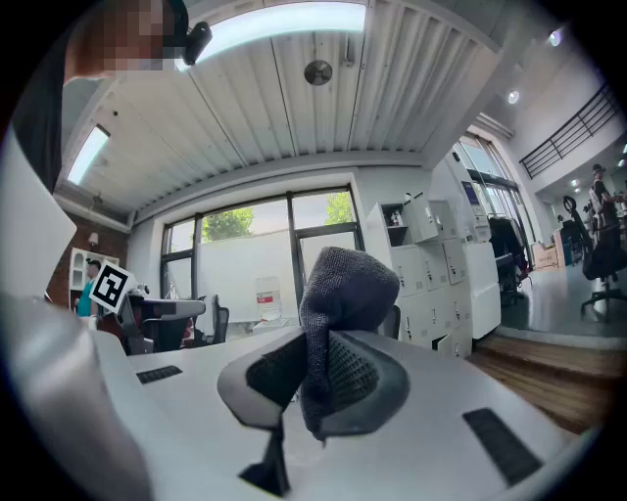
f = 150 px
distance from camera to point (340, 226) in m? Just the number.

2.18

Of the grey cloth and point (414, 314), which has the smaller depth?

grey cloth

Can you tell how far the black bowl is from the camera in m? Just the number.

Black bowl not found.

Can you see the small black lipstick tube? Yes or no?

No.

